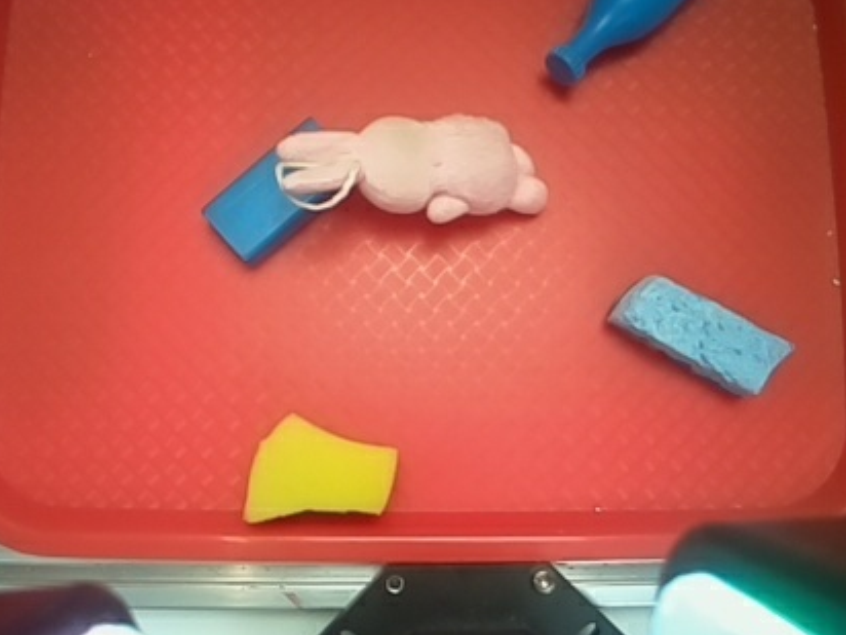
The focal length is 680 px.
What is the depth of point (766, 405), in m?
0.292
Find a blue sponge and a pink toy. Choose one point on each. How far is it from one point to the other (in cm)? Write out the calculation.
Blue sponge: at (699, 333), depth: about 27.2 cm
Pink toy: at (438, 167), depth: about 25.7 cm
Offset across the image: about 12.3 cm
Depth offset = 27.2 - 25.7 = 1.5 cm
Total distance = sqrt(offset across the image^2 + depth offset^2) = sqrt(12.3^2 + 1.5^2) = 12.4 cm
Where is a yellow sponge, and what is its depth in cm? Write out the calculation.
Pixel: (319, 471)
Opposite edges: (250, 465), (392, 488)
Apparent span = sqrt((392 - 250)^2 + (488 - 465)^2) = 144 px
Physical span: about 5.5 cm
Distance = focal length * physical span / apparent span = 680 * 5.5 / 144 = 26.0 cm
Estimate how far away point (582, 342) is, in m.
0.292
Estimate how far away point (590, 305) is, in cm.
29.3
